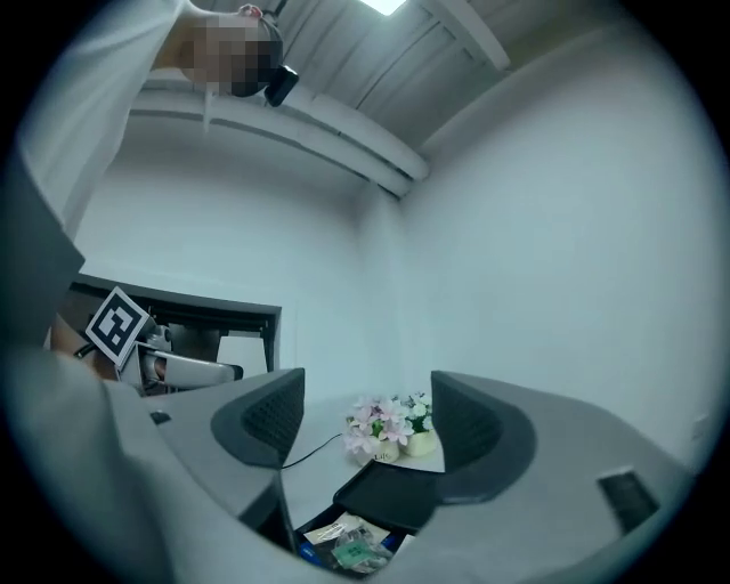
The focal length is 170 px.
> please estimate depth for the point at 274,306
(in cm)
About 98.2 cm
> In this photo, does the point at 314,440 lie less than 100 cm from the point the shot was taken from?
Yes
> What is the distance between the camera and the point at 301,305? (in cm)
About 108.6 cm
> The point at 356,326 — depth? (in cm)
About 126.9 cm
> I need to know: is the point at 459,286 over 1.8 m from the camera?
No
